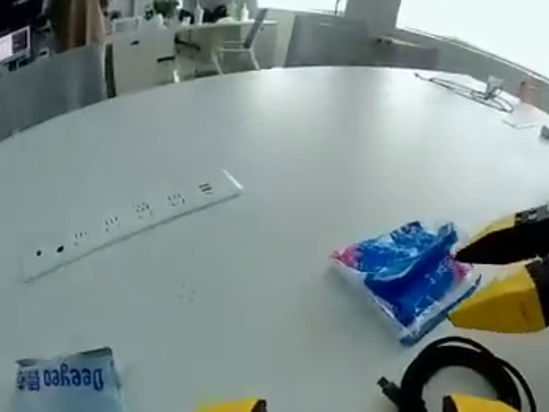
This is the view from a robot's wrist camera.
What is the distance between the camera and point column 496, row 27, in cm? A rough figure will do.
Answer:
164 centimeters
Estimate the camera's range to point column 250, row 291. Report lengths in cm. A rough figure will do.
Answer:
28 centimeters
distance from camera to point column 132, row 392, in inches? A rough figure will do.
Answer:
8 inches
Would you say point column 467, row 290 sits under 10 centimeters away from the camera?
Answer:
no
